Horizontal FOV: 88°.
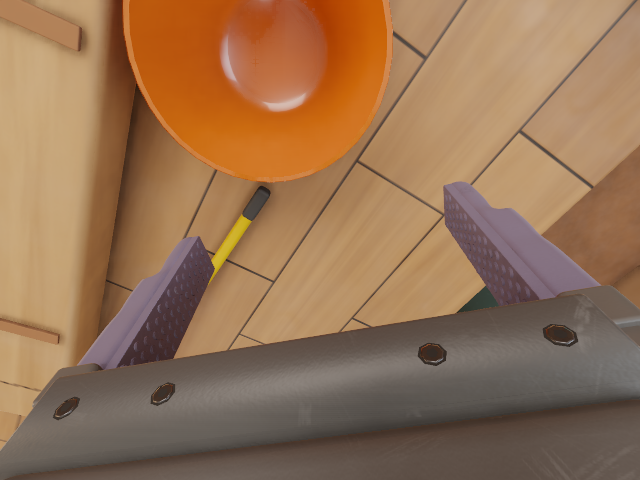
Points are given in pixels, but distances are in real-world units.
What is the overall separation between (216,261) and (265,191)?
0.082 m

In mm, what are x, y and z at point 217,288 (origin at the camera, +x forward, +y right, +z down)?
(321, -99, 47)

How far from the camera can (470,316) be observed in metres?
0.062

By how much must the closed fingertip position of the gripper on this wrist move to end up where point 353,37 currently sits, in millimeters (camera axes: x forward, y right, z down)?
(36, 19, -111)

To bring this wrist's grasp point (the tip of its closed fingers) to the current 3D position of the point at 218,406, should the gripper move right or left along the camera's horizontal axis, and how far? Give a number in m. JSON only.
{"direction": "left", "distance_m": 0.018}

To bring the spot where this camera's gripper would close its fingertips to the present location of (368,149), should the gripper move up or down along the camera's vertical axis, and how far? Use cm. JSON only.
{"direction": "up", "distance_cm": 6.4}

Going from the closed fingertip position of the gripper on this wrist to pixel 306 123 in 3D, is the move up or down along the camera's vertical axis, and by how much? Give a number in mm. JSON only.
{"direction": "up", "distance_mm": 73}

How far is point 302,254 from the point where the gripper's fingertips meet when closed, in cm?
15.0

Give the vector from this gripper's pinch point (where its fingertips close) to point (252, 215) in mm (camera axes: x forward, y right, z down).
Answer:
(116, -55, -15)

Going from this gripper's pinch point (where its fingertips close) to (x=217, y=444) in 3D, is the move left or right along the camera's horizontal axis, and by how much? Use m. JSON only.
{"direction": "left", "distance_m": 0.017}

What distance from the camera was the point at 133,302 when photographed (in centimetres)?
11.7

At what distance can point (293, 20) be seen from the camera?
208mm

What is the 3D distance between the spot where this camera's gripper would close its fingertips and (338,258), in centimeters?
15.3

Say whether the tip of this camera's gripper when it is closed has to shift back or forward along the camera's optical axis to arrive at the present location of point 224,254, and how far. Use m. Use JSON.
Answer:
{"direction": "forward", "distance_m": 0.136}

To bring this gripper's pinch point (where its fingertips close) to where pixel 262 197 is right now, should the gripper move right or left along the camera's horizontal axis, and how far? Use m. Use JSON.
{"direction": "left", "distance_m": 0.045}

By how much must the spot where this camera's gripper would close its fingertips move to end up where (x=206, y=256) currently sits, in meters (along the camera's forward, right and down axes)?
(0.004, -0.054, 0.013)

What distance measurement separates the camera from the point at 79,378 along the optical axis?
0.235 feet

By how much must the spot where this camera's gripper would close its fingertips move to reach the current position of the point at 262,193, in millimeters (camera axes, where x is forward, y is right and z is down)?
(106, -45, -32)
